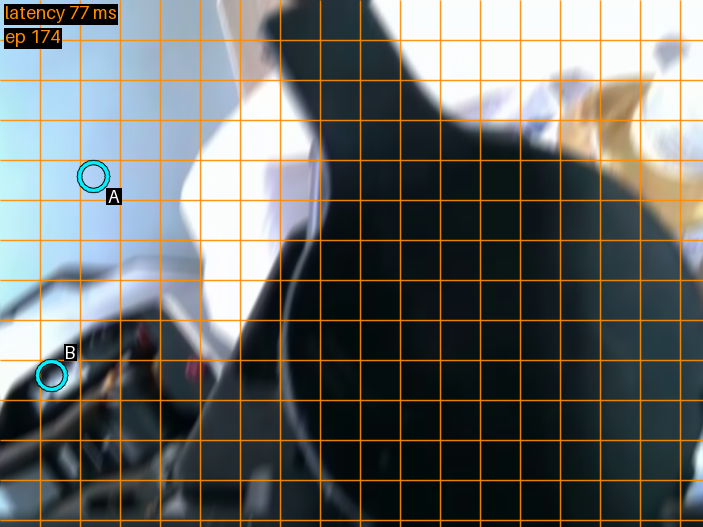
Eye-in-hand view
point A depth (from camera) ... 107 centimetres
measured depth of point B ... 77 centimetres
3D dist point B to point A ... 49 centimetres
